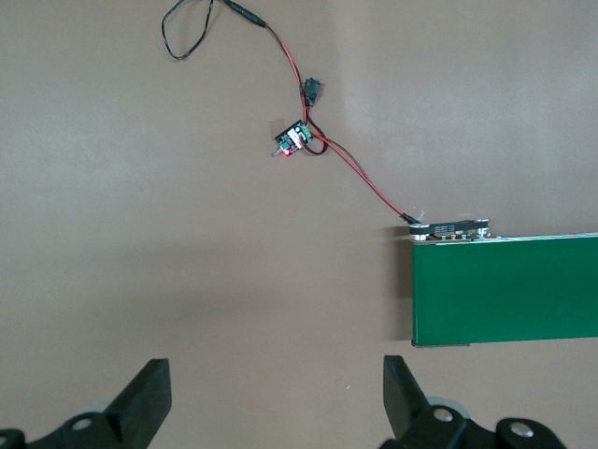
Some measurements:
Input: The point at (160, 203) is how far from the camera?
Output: Estimated at 57.3 centimetres.
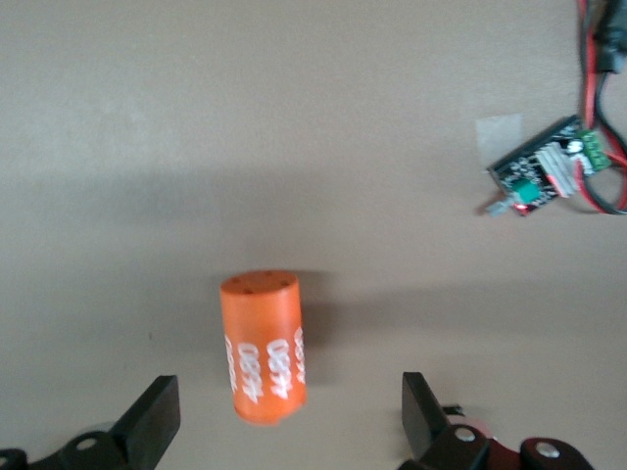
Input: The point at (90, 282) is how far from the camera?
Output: Estimated at 25.3 centimetres.
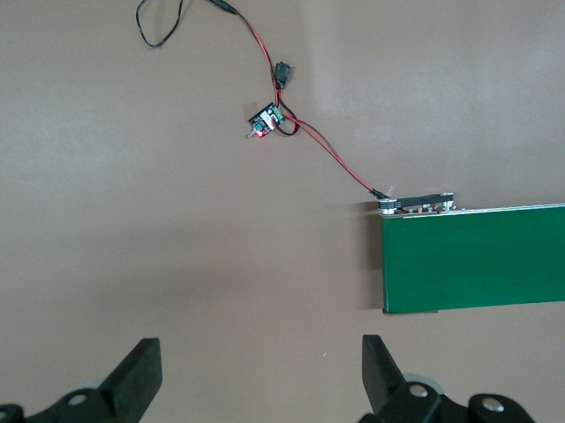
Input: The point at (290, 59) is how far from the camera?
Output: Estimated at 53.7 centimetres.
